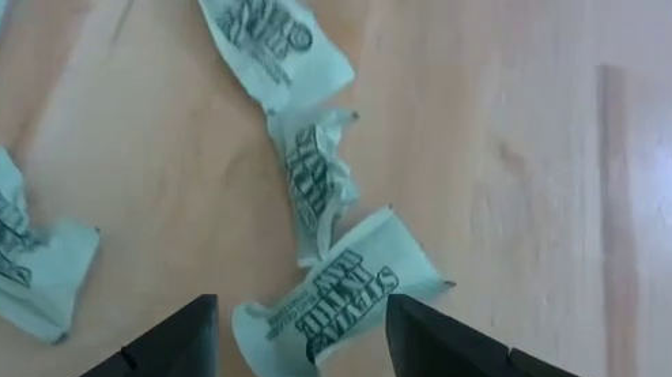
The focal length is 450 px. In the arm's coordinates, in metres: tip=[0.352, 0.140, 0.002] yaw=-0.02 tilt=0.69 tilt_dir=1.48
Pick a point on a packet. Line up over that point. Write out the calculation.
Packet: at (15, 264)
Spot straight below the gripper: (308, 322)
Gap right in the image ~ -0.072 m
Gap up in the image ~ 0.011 m
Image right, in the arm's axes = (cos(yaw), sin(yaw)) = (cos(-0.02), sin(-0.02)) = (1.000, -0.020)
Image up, in the arm's axes = (-sin(yaw), cos(yaw)) = (0.020, 1.000)
Move = gap right * image right + gap up * image up = -0.072 * (1.000, -0.020) + 0.011 * (0.020, 1.000) = (-0.072, 0.012) m
New position = tip + move = (0.352, 0.140) + (-0.072, 0.012) = (0.280, 0.152) m
Distance to move = sqrt((-0.072)**2 + 0.012**2) = 0.073 m
Lined up before the move (within 0.02 m)? 0.073 >= 0.02, so no
